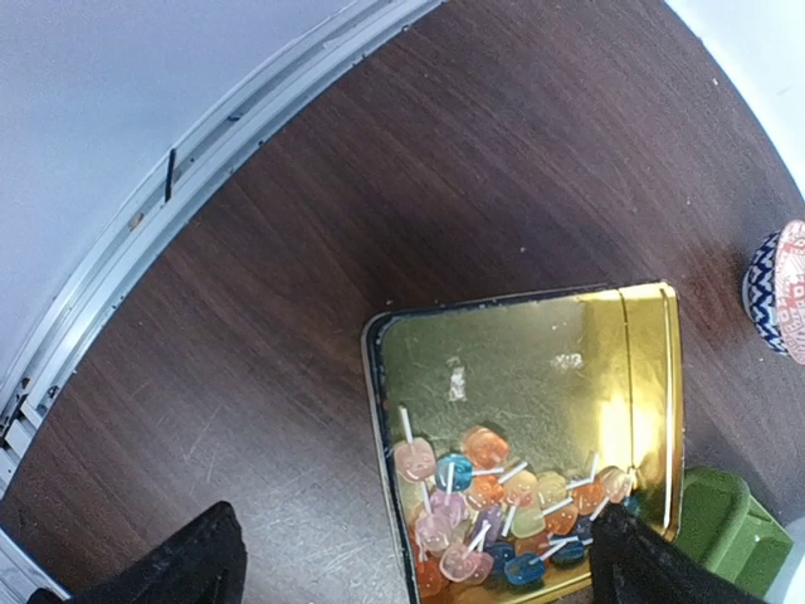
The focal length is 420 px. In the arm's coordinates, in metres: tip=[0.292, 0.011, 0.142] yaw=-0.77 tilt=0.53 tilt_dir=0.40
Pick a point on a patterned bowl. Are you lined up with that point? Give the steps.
Patterned bowl: at (772, 292)
Going straight down, the gripper lands at: (362, 427)
Error right in the picture: about 0.285 m
Error up in the picture: about 0.078 m
Picture right, in the arm's axes = (cos(yaw), sin(yaw)) = (cos(-0.77), sin(-0.77)) = (0.718, -0.696)
Picture up, in the arm's axes = (-sin(yaw), cos(yaw)) = (0.696, 0.718)
Move = error right * picture right + error up * picture up = 0.285 * (0.718, -0.696) + 0.078 * (0.696, 0.718) = (0.259, -0.142) m
Goal = tip + move = (0.292, 0.011) + (0.259, -0.142) = (0.551, -0.131) m
Length of the move = sqrt(0.259^2 + (-0.142)^2) = 0.295 m
Lined up (within 0.02 m)? 0.295 >= 0.02, so no
